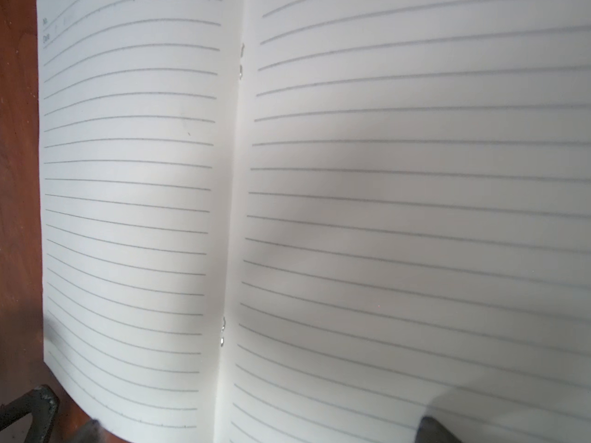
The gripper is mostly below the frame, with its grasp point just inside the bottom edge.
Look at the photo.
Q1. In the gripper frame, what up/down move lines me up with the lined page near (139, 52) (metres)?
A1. Up 0.102 metres.

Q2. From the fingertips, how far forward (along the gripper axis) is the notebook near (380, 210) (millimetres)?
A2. 35 millimetres.

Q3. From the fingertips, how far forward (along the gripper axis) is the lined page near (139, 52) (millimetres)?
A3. 89 millimetres.

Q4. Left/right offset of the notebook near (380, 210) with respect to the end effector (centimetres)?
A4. Right 3.8 centimetres.

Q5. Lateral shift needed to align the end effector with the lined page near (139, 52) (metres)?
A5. Left 0.052 metres.

